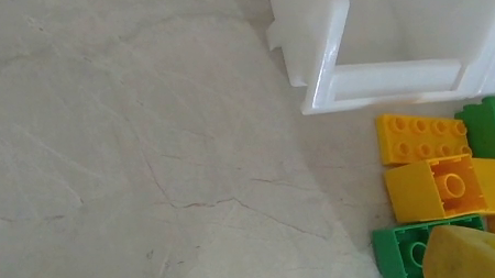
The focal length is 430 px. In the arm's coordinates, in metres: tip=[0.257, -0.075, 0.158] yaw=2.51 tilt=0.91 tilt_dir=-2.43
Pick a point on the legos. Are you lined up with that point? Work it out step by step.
Legos: at (452, 180)
Going straight down, the gripper lands at: (126, 267)
Gap right in the picture ≈ 0.175 m
Gap up in the picture ≈ 0.045 m
Picture right, in the arm's axes = (cos(yaw), sin(yaw)) = (cos(2.51), sin(2.51)) = (-0.807, 0.590)
Picture up, in the arm's axes = (-sin(yaw), cos(yaw)) = (-0.590, -0.807)
Move = gap right × picture right + gap up × picture up = 0.175 × (-0.807, 0.590) + 0.045 × (-0.590, -0.807) = (-0.168, 0.067) m
Target = tip + move = (0.257, -0.075) + (-0.168, 0.067) = (0.089, -0.008) m
Distance to move = √((-0.168)² + 0.067²) = 0.181 m
Lined up (within 0.02 m)? 0.181 ≥ 0.02, so no
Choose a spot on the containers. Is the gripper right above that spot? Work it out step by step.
Containers: at (298, 10)
Going straight down, the gripper lands at: (126, 267)
Gap right in the picture ≈ 0.083 m
Gap up in the picture ≈ 0.136 m
Picture right, in the arm's axes = (cos(yaw), sin(yaw)) = (cos(2.51), sin(2.51)) = (-0.807, 0.590)
Picture up, in the arm's axes = (-sin(yaw), cos(yaw)) = (-0.590, -0.807)
Move = gap right × picture right + gap up × picture up = 0.083 × (-0.807, 0.590) + 0.136 × (-0.590, -0.807) = (-0.147, -0.061) m
Target = tip + move = (0.257, -0.075) + (-0.147, -0.061) = (0.110, -0.136) m
Distance to move = √((-0.147)² + (-0.061)²) = 0.159 m
Lined up (within 0.02 m)? 0.159 ≥ 0.02, so no
